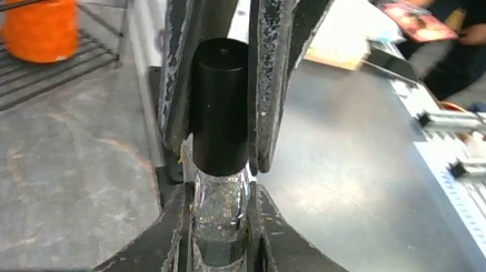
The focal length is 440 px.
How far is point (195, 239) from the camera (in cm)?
12.2
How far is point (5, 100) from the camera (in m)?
0.512
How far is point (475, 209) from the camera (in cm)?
69.6
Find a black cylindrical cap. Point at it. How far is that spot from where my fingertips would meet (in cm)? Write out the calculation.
Where the fingertips would meet: pixel (223, 193), depth ≈ 14.9 cm
Black cylindrical cap: pixel (218, 81), depth ≈ 10.2 cm
Ahead = object depth - fingertip depth = 10.2 - 14.9 = -4.7 cm
Right of the fingertips ≈ -0.1 cm
Down from the fingertips ≈ -3.2 cm
Distance = √(ahead² + right² + down²) = √((-4.7)² + (-0.1)² + (-3.2)²) = 5.7 cm
